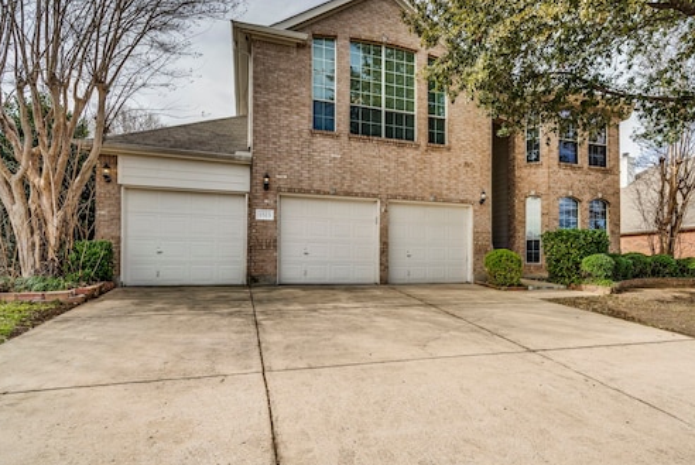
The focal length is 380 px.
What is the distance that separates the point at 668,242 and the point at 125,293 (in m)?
16.3

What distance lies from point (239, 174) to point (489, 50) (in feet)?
20.5

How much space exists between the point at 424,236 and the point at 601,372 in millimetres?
7706

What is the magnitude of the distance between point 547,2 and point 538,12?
19 centimetres

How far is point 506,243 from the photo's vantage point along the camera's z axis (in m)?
12.9

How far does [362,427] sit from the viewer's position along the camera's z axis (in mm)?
2184

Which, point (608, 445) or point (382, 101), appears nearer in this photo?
point (608, 445)

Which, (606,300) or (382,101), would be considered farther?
(382,101)

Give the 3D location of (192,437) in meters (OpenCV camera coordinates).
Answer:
(-0.85, 1.15, 2.12)

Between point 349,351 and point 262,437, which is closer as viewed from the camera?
point 262,437

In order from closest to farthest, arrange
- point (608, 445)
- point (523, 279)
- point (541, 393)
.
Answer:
point (608, 445), point (541, 393), point (523, 279)

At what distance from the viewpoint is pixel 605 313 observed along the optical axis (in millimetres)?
5876

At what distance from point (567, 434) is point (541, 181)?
12296 mm

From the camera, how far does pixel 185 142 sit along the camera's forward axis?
10.2m

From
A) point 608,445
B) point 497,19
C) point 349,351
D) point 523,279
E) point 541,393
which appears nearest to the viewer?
point 608,445

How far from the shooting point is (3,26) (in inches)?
276

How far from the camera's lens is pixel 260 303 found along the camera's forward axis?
21.8 feet

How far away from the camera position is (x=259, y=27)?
963 centimetres

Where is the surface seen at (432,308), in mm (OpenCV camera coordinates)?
(1470, 1300, 6148)

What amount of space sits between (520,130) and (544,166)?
5101 mm

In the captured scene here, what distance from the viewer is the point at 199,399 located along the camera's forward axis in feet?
8.61

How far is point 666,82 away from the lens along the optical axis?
24.5 feet

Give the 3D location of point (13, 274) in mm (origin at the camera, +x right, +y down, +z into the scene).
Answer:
(-5781, 779, 7165)
